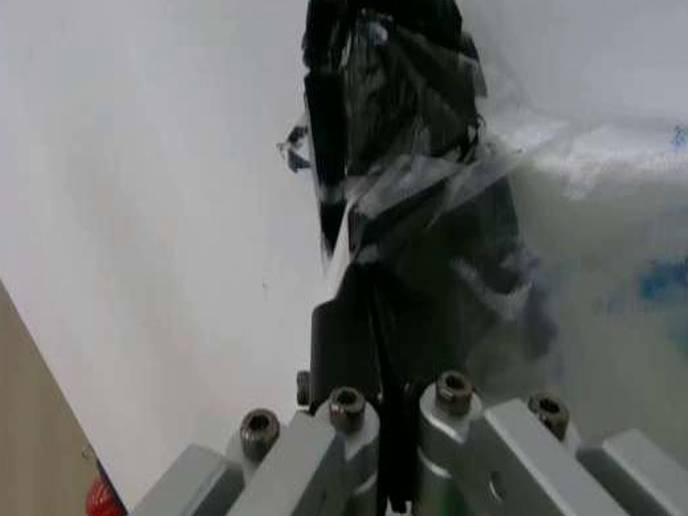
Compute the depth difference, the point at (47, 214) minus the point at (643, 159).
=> 33.3 centimetres
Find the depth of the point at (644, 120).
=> 11.9 centimetres
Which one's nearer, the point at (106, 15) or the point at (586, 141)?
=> the point at (586, 141)
